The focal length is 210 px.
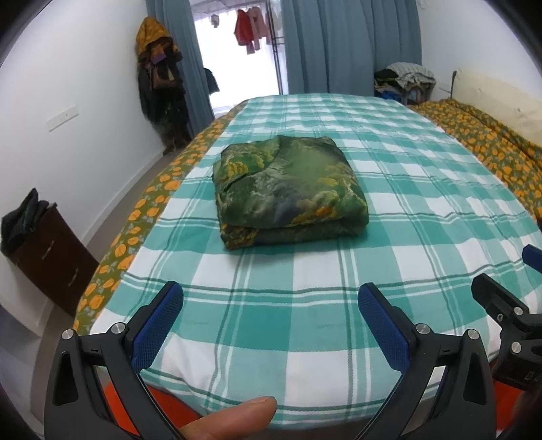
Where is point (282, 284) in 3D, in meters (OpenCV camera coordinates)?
(0.021, 0.093, 0.317)

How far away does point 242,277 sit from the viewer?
1.098 feet

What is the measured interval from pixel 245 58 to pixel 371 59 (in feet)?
6.97

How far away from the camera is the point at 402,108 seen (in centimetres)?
111.1

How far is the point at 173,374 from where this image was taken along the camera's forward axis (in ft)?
0.69

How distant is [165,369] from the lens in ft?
0.70

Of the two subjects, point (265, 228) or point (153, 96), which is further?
point (153, 96)

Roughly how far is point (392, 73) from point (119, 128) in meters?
2.96

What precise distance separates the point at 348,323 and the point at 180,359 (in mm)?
241

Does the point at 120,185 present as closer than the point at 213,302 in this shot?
No

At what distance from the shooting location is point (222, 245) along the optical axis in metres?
0.39

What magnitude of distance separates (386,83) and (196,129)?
2334mm

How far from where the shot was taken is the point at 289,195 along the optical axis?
1.106 ft

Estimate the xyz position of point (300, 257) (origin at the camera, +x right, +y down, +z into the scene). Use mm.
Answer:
(53, 55, 352)

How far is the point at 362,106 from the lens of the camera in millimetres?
1128

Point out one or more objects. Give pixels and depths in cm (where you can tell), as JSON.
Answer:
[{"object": "dark wooden cabinet", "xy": [50, 257]}, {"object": "green-and-white checked bed cover", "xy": [423, 209], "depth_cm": 39.2}]

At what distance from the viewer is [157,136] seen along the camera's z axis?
2124mm

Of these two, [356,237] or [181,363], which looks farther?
[356,237]
